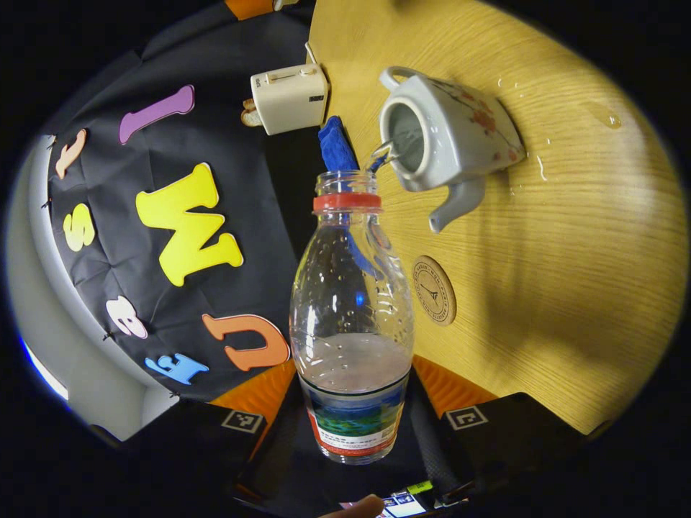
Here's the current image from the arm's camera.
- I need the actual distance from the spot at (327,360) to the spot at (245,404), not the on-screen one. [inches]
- The spot at (327,360) and the spot at (245,404) sit about 1.8 inches from each other.
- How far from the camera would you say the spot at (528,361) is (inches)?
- The spot at (528,361) appears at a camera distance of 4.9 inches.
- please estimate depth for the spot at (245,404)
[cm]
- The distance from the camera to the spot at (245,404) is 7.3 centimeters.
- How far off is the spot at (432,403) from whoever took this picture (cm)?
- Along the camera's viewing axis, the spot at (432,403) is 7.2 centimeters out.
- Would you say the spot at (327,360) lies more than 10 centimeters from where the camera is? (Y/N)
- N.
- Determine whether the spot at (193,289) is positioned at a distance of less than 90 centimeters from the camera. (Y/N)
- Y.
